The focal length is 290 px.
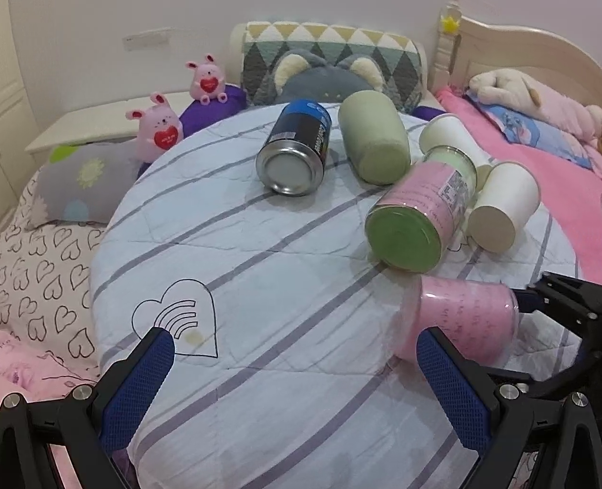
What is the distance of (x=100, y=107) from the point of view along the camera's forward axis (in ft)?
3.636

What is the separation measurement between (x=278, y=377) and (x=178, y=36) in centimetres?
132.9

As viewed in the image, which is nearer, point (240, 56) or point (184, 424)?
point (184, 424)

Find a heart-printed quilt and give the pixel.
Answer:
(33, 275)

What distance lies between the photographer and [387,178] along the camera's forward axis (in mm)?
296

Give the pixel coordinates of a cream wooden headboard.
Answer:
[534, 51]

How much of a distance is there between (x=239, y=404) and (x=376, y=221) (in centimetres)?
15.8

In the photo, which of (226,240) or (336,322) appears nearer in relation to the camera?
(336,322)

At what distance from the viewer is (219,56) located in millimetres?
1018

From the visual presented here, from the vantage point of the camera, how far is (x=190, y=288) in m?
0.204

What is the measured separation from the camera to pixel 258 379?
0.164 metres

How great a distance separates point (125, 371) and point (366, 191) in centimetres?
27.2

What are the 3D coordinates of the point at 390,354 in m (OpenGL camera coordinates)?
(0.060, -0.073, -0.180)

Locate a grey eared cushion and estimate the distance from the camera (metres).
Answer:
(329, 79), 0.800 metres

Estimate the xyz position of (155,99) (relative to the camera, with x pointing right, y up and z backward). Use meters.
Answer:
(-0.292, 0.294, -0.491)

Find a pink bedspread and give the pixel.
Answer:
[553, 184]

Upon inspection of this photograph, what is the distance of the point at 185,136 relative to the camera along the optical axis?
0.651 meters

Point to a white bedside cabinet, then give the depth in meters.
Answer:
(100, 127), 0.940 meters

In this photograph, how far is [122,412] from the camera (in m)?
0.063

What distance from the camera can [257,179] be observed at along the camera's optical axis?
299mm

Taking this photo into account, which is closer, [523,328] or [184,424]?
[184,424]

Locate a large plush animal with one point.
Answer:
[538, 96]
